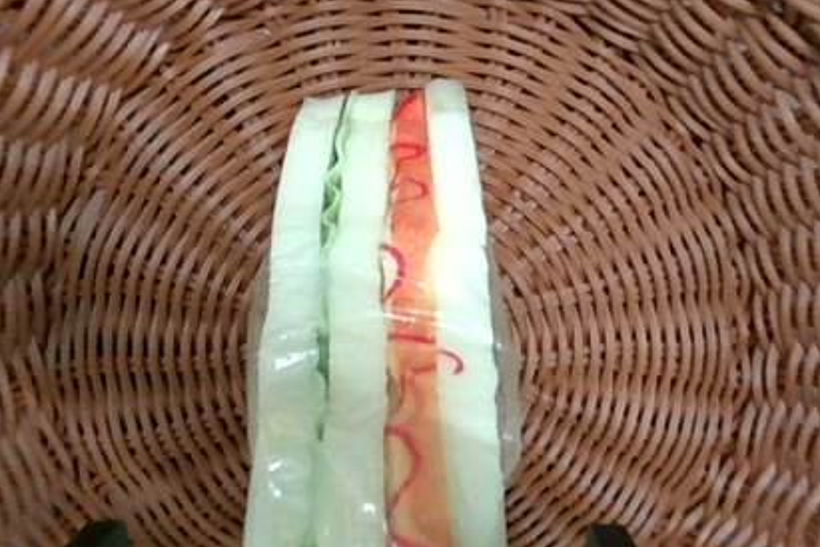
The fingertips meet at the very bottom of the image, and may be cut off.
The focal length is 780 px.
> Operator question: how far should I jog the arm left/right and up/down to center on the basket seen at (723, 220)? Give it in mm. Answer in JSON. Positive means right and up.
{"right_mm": 107, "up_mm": 60}
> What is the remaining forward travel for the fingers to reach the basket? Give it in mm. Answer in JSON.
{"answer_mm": 89}
